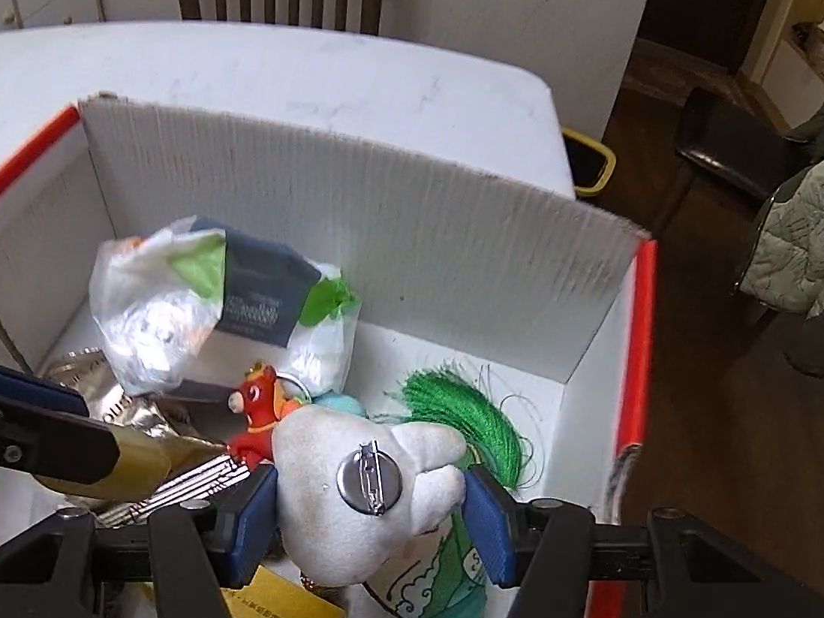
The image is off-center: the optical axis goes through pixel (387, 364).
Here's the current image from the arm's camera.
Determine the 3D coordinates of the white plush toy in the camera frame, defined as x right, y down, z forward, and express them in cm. [-0.9, 4.6, 13.2]
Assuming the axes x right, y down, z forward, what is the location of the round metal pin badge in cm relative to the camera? [-0.1, 3.4, 13.5]
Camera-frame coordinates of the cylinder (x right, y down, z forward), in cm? [-7.5, 3.9, 17.2]
